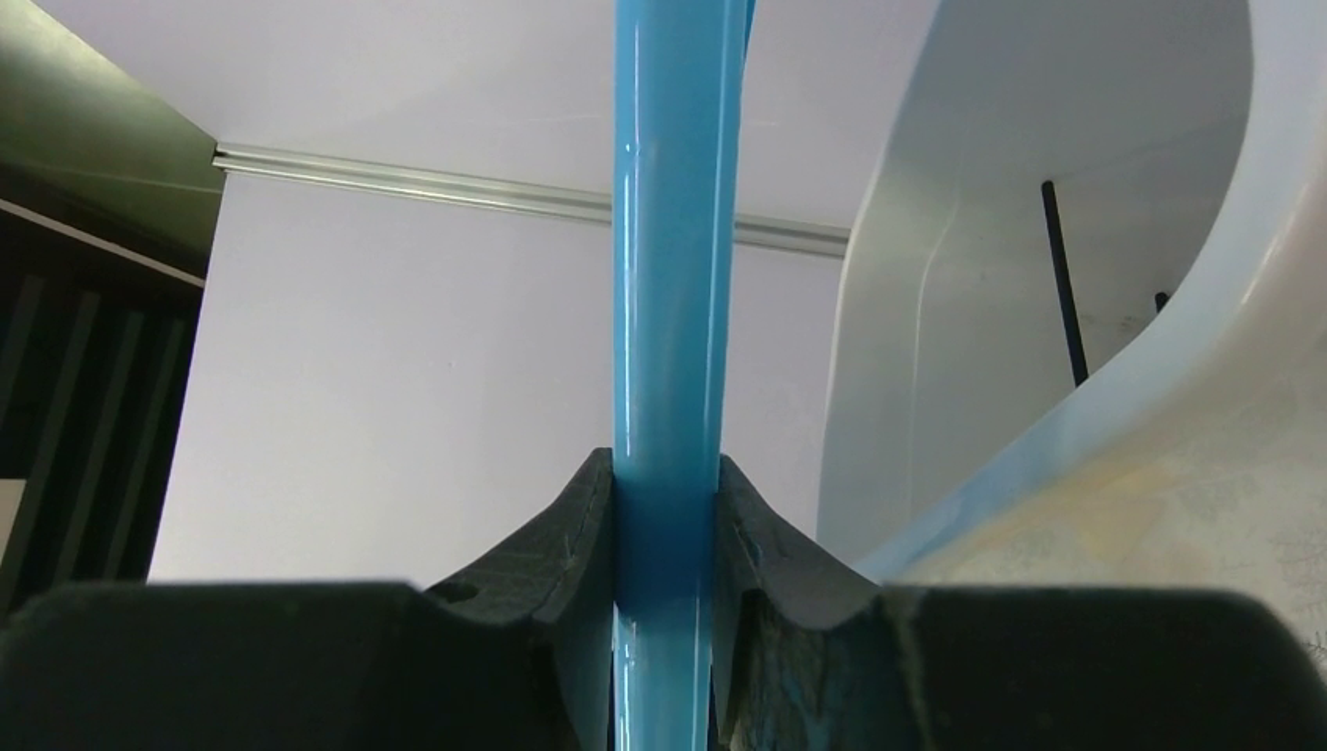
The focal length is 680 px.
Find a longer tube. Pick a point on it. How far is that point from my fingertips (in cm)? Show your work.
Where the fingertips would meet: at (666, 466), depth: about 14.9 cm
Longer tube: at (679, 35), depth: about 9.8 cm
Forward = object depth - fingertip depth = 9.8 - 14.9 = -5.1 cm
Right of the fingertips: about 0.2 cm
Down from the fingertips: about -6.9 cm
Distance = sqrt(forward^2 + right^2 + down^2) = sqrt((-5.1)^2 + 0.2^2 + (-6.9)^2) = 8.6 cm
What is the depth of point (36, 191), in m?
1.497
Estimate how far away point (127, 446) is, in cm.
191.8
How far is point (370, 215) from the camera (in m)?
0.858
